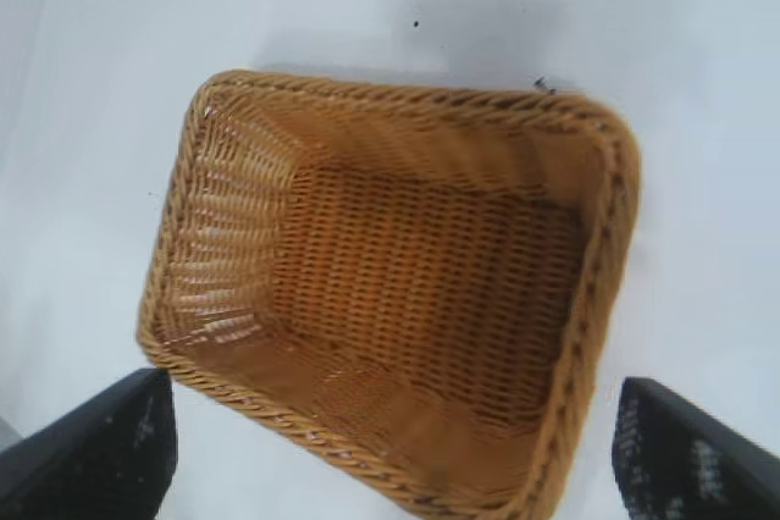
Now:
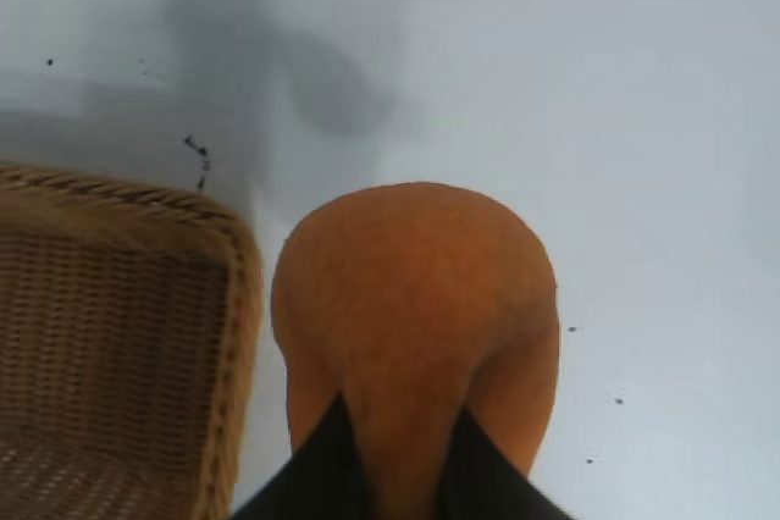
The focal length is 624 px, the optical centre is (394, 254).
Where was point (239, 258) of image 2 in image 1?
[618, 158]
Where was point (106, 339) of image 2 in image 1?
[443, 277]
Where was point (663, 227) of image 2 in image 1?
out of view
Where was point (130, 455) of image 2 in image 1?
[456, 393]
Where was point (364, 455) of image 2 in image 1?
on the gripper
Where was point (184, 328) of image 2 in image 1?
[521, 271]
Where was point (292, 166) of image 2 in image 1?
[654, 102]
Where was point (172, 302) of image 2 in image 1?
[510, 243]
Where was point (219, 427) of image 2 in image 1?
[576, 345]
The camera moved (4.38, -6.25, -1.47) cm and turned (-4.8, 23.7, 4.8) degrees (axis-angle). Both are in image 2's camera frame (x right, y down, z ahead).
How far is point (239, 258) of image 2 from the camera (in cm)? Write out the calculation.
In image 1: (618, 158)
Lens distortion: small
Corrected for the turn = (618, 158) rotated by (4.8, -23.7, -4.8) degrees = (342, 103)
Shift in y = 103 - 258 = -155 px
Pixels from centre = 103 - 254 = -151 px
Depth = (focal length * move down - pixels from centre * move ahead) / shift = (624 * (-6.25) - (-151) * (-1.47)) / (-155) = (-3900 - 221.97) / (-155) = -4121.97 / (-155) = 26.6 cm
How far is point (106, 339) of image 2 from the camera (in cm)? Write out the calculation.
In image 1: (443, 277)
Lens distortion: small
Corrected for the turn = (443, 277) rotated by (4.8, -23.7, -4.8) degrees = (176, 231)
Shift in y = 231 - 339 = -108 px
Pixels from centre = 231 - 254 = -23 px
Depth = (focal length * move down - pixels from centre * move ahead) / shift = (624 * (-6.25) - (-23) * (-1.47)) / (-108) = (-3900 - 33.81) / (-108) = -3933.81 / (-108) = 36.4 cm
